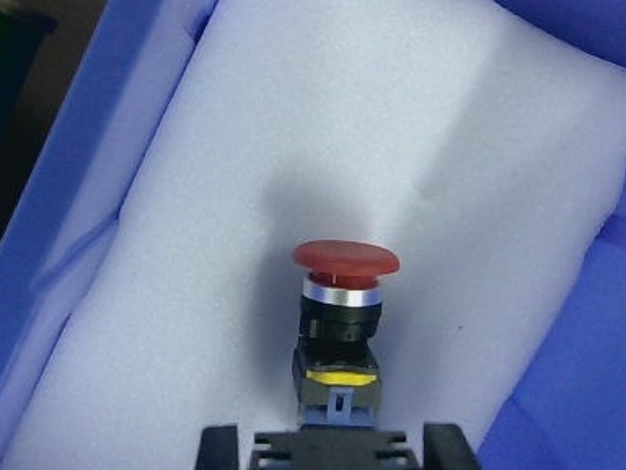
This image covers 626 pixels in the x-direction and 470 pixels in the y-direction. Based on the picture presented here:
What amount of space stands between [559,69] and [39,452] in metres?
0.266

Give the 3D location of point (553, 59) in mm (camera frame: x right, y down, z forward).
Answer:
(98, -72, 308)

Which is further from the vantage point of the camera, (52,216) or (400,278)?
(400,278)

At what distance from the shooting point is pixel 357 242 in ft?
1.007

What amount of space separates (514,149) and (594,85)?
4.1 cm

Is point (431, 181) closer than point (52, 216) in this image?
No

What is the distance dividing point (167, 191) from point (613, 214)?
7.31 inches

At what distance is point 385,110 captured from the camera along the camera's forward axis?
0.305m

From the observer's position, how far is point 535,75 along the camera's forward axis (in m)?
0.308

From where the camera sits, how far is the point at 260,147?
0.303 meters

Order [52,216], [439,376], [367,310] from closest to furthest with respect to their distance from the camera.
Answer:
[52,216], [367,310], [439,376]

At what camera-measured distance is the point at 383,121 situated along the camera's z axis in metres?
0.306

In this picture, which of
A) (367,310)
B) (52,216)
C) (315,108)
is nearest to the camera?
(52,216)

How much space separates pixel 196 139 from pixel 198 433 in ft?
0.405

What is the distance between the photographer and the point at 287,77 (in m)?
0.299

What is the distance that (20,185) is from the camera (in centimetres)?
30.5

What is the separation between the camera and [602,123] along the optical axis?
1.031ft

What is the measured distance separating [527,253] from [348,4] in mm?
128

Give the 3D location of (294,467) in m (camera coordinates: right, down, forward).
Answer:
(-0.004, 0.046, 0.154)

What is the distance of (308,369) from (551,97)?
0.487 feet

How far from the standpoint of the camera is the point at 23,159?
0.303 metres

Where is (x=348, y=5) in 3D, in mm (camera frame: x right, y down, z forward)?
(14, -91, 296)

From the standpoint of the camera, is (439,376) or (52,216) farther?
(439,376)
